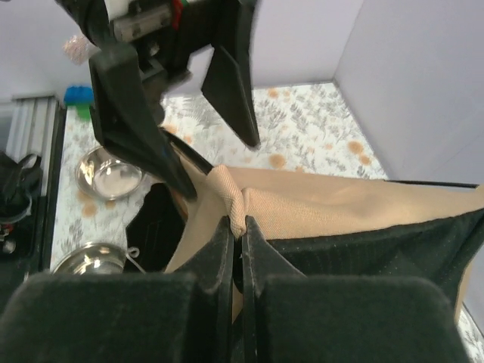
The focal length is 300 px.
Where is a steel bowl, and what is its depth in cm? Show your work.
Pixel: (107, 178)
Edge pixels: (79, 162), (132, 191)
Size in the image = sqrt((132 - 79)**2 + (191 - 162)**2) = 60 px
Real size ~ 12.0 cm
Distance = focal length * real size / size in the image = 300 * 12.0 / 60 = 60.0 cm
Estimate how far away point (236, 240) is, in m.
0.12
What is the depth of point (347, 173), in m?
0.67
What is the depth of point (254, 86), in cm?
82.4
